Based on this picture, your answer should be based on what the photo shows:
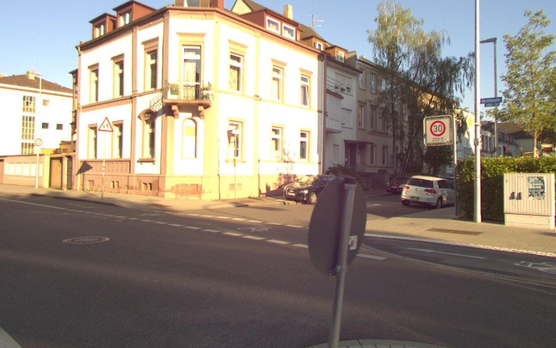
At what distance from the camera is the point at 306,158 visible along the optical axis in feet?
88.7

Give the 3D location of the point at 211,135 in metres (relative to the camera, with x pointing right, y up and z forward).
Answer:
(-3.35, 1.89, 20.44)

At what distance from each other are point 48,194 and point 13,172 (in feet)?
44.0

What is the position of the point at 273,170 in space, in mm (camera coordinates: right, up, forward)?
(-279, 201, 24141)

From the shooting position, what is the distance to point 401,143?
45.2 meters

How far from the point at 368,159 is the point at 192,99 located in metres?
23.1

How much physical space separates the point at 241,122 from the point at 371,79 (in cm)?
2561

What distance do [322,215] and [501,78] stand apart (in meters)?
7.42

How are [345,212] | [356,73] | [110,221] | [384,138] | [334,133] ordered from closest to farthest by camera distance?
[110,221]
[345,212]
[334,133]
[356,73]
[384,138]

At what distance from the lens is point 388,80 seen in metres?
38.0

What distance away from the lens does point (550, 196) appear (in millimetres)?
10482

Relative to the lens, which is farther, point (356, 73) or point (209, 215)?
point (356, 73)

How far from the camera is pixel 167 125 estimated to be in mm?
20258

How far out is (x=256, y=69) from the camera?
22.9m

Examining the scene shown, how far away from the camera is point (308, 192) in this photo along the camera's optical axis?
21086 millimetres

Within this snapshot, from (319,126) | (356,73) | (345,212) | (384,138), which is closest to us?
(345,212)

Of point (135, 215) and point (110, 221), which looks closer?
point (110, 221)

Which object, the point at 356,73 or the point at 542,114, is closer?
the point at 542,114

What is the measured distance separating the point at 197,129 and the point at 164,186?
3.22 metres

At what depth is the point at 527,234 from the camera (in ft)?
32.2

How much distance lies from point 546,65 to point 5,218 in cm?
1756

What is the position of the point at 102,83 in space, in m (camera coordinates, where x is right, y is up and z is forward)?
(-10.95, 5.49, 24.97)

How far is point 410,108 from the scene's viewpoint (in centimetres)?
3827
